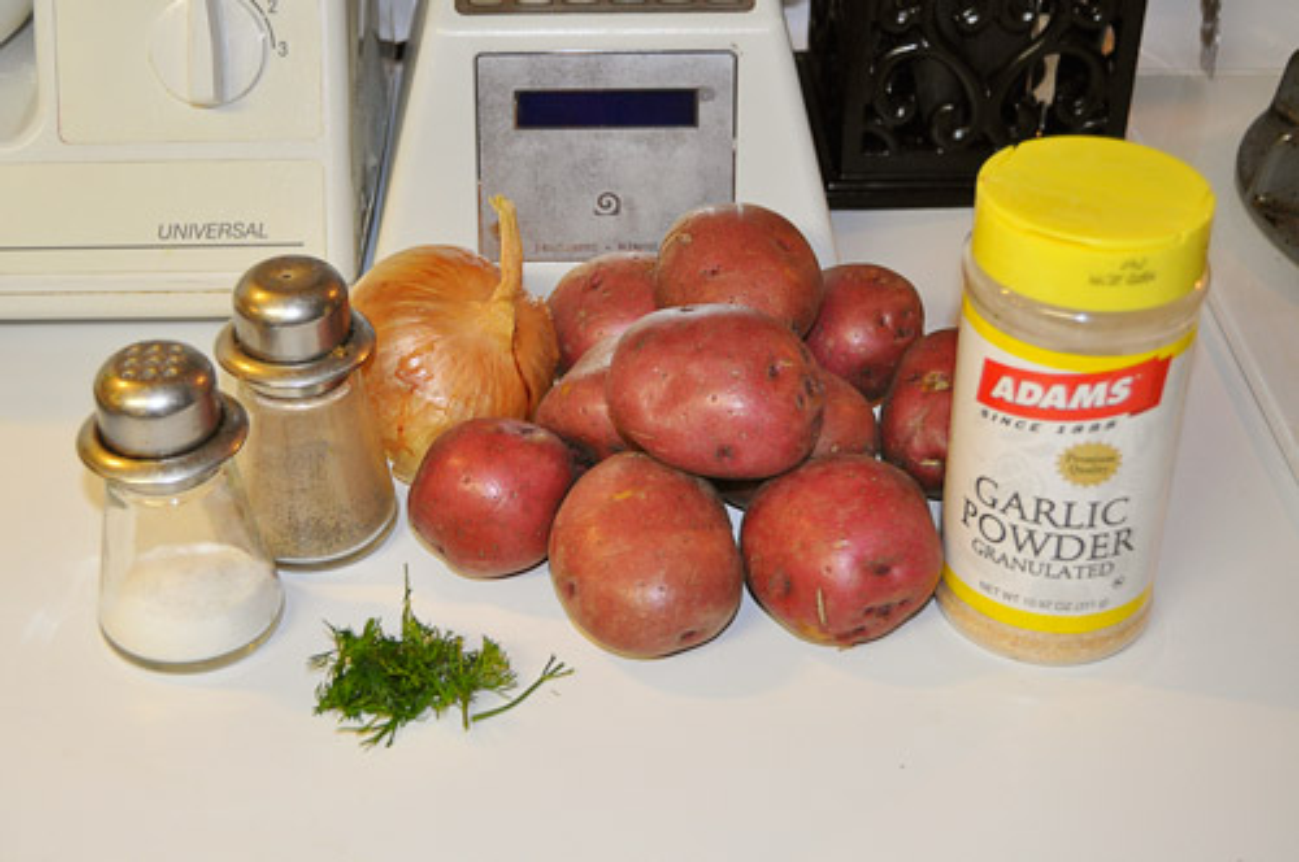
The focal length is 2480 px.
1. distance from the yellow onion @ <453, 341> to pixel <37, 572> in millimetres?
168
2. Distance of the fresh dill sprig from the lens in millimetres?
820
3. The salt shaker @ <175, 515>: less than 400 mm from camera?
No
